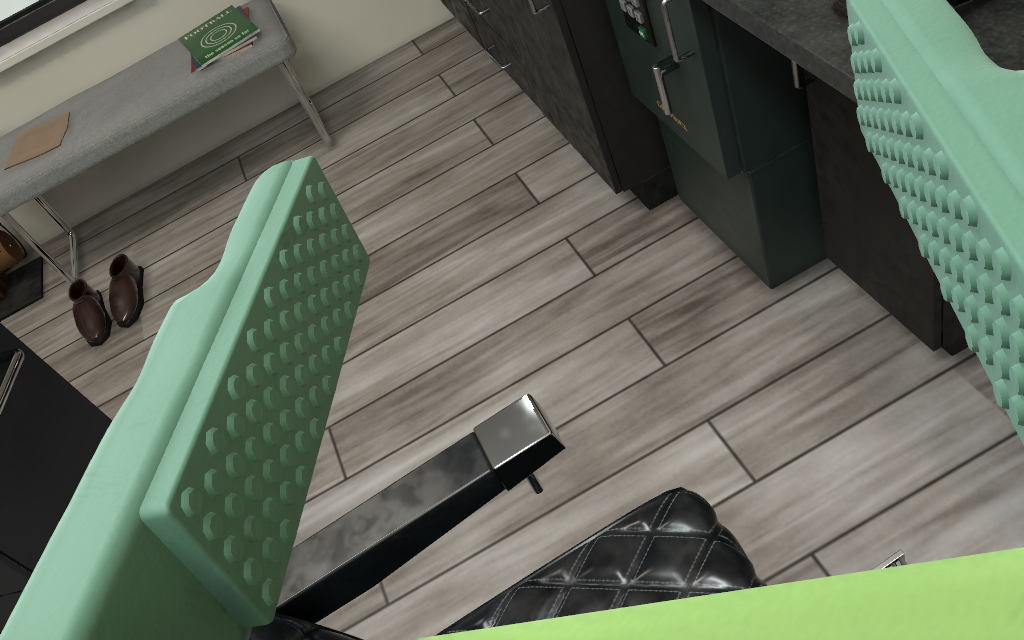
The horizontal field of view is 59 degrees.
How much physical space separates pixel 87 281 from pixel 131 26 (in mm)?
865

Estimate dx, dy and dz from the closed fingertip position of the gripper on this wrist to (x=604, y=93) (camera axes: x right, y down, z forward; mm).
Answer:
(203, -495, 1956)

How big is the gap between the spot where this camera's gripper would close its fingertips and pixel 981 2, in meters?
1.172

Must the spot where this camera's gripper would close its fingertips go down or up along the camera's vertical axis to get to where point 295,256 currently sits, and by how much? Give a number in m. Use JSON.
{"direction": "down", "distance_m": 0.021}

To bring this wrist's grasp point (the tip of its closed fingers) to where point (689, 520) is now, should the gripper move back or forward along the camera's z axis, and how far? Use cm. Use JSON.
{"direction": "forward", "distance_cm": 100.8}

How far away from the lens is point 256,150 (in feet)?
10.719

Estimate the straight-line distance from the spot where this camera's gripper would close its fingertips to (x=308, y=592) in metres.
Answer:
0.999

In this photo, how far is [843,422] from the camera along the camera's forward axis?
1.797 metres

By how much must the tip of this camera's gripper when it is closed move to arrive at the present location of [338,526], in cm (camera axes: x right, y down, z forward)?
(-21.8, 27.6, 93.8)

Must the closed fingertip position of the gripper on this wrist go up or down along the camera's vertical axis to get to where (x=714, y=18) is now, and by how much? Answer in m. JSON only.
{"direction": "up", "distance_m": 0.490}

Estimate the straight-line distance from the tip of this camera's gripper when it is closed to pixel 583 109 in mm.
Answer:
2068

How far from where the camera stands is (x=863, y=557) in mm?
1613

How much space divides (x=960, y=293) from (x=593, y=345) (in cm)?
205.1

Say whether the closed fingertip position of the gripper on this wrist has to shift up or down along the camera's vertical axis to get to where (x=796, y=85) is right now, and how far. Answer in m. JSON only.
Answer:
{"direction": "up", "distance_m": 0.389}

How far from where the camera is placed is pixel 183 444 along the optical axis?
97 mm

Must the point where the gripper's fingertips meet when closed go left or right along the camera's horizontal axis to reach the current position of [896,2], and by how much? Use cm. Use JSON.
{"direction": "right", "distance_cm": 3.8}

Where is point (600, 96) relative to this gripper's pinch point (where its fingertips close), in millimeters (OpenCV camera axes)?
(194, -488, 1957)

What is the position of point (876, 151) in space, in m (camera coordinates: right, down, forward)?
(0.050, -0.023, 0.124)

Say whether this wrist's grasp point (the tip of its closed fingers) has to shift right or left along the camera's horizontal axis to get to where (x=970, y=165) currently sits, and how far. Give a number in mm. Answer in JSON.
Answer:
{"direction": "right", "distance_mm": 34}

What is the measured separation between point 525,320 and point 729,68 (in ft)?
2.811
